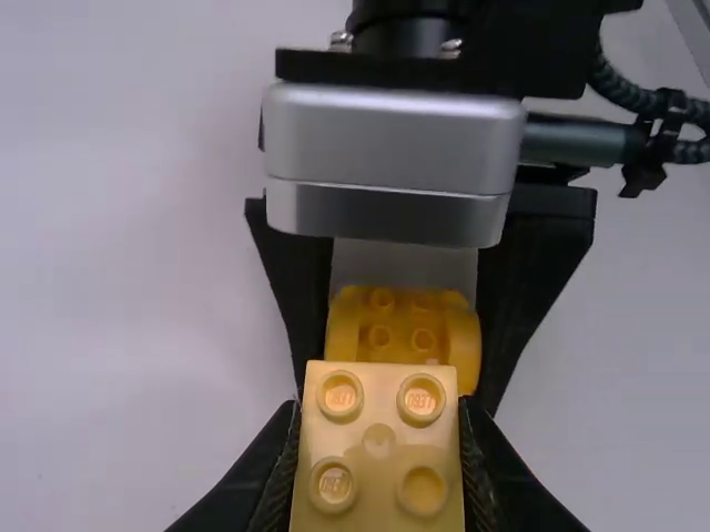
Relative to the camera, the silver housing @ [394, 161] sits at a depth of 10.0 centimeters.
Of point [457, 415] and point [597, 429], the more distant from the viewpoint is point [597, 429].
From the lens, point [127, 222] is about 21.1 centimeters away.
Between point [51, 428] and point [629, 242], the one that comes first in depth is point [51, 428].
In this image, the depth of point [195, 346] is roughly 18.1 centimeters.
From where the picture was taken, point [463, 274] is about 20.2 centimeters away.
